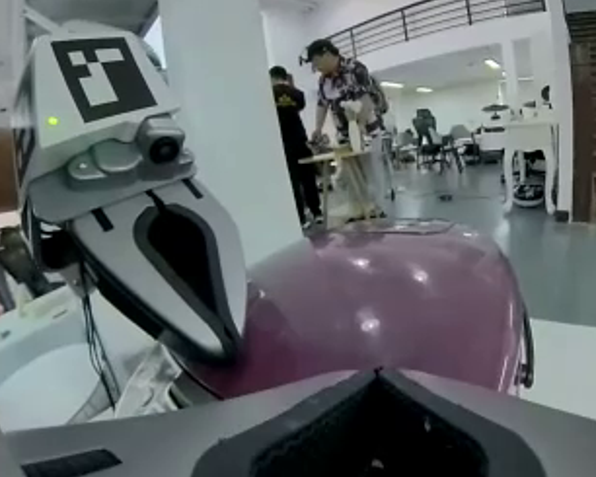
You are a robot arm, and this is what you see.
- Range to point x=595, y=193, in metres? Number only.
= 1.491
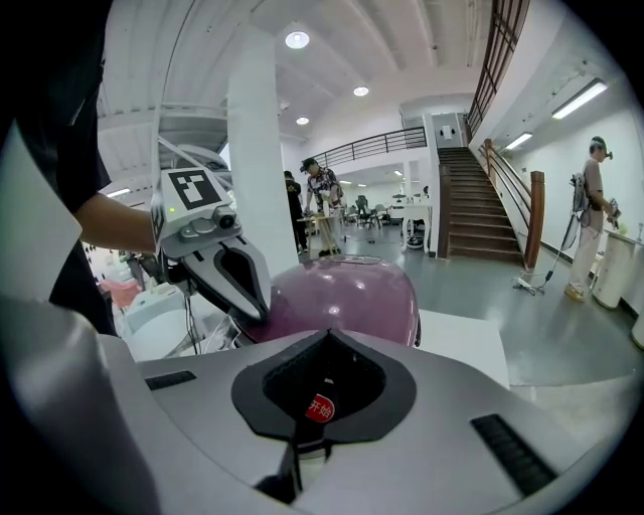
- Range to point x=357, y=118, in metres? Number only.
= 5.093
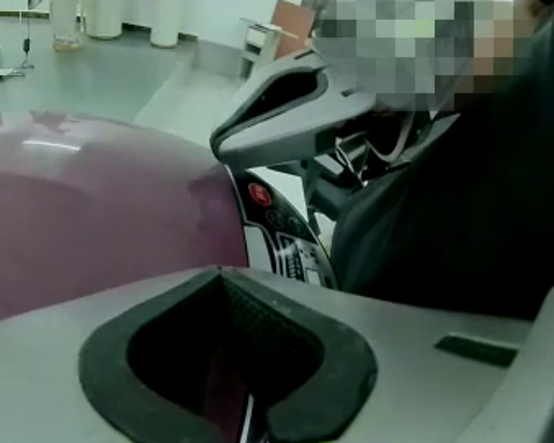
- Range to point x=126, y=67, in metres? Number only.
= 1.475
